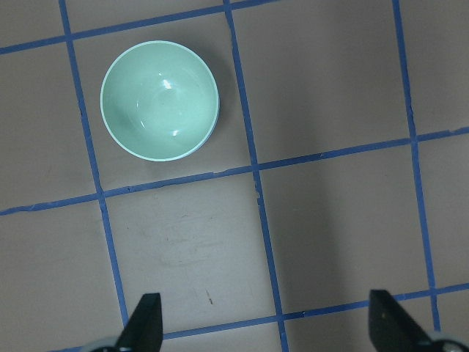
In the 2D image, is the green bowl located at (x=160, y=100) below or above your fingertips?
In the 2D image, the green bowl located at (x=160, y=100) is above the fingertips.
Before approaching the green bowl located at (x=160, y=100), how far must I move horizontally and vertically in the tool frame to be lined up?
It's 0.127 m to the left and 0.130 m up in the gripper's frame.
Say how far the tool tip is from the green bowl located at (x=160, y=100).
0.398 m away.
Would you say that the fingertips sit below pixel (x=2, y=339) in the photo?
No.
